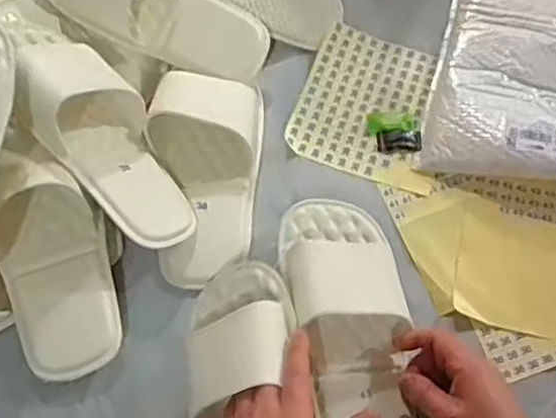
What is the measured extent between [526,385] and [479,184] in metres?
0.20

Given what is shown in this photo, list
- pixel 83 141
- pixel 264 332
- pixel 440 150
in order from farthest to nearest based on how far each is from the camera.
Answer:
pixel 440 150, pixel 83 141, pixel 264 332

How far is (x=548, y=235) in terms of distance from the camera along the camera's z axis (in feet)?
1.97

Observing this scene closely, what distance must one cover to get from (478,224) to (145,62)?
370 millimetres

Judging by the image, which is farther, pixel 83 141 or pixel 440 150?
pixel 440 150

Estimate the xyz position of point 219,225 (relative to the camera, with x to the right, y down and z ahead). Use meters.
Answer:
(-0.053, 0.016, 0.614)

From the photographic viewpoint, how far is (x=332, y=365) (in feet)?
1.73

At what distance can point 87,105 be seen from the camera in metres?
0.59

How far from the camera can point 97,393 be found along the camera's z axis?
558 millimetres

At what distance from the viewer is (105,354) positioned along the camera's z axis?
1.837 feet

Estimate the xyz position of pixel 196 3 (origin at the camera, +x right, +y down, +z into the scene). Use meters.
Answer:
(-0.078, -0.201, 0.669)

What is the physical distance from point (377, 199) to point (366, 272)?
0.10 meters

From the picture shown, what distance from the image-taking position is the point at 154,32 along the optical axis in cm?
66.5

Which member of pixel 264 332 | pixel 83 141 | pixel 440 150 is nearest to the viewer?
pixel 264 332

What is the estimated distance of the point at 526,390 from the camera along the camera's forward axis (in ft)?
1.78

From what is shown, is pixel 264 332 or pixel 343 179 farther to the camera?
pixel 343 179

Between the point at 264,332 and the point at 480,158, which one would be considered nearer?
the point at 264,332

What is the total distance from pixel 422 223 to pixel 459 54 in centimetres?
19.9

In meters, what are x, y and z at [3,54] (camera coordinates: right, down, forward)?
(-0.210, -0.118, 0.533)

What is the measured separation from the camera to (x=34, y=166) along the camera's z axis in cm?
56.0

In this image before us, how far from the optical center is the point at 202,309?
1.861 ft

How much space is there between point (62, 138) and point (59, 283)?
126mm

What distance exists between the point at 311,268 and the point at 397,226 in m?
0.11
